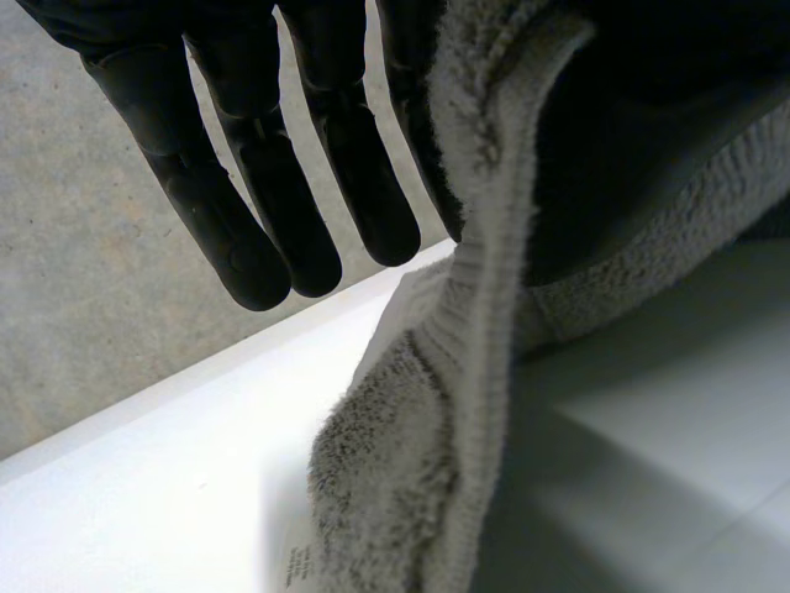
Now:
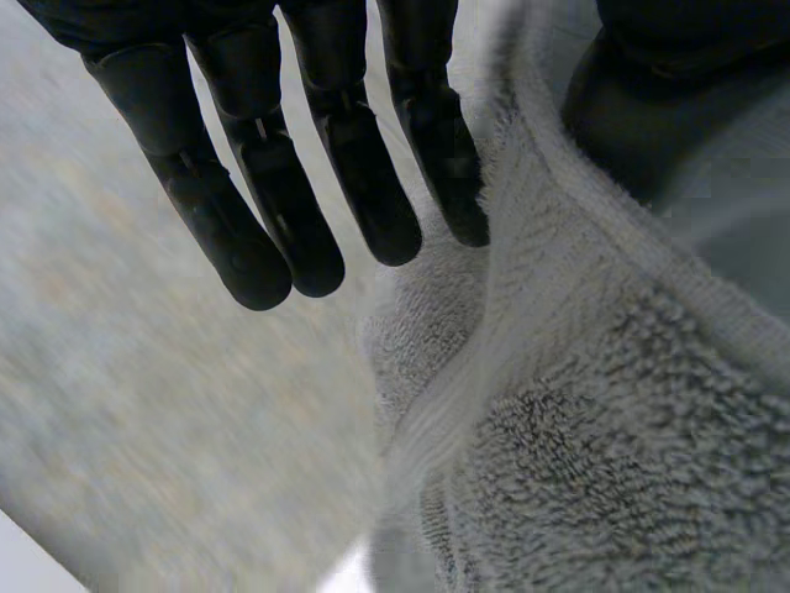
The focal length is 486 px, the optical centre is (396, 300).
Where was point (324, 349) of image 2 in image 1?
[157, 226]
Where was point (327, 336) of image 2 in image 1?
[164, 215]
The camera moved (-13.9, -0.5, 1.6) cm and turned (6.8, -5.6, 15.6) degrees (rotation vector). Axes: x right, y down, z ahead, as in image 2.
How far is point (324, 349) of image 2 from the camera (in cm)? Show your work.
In image 1: (157, 226)
Lens distortion: small
Without the rotation = (157, 226) rotated by (-6.8, 5.6, -15.6) degrees = (211, 343)
Shift in x = 211 - 324 = -113 px
Pixels from centre = 211 - 396 = -185 px
Depth = (focal length * move right - pixels from centre * move ahead) / shift = (486 * (-13.9) - (-185) * 1.6) / (-113) = (-6755.4 - (-296)) / (-113) = -6459.4 / (-113) = 57.2 cm
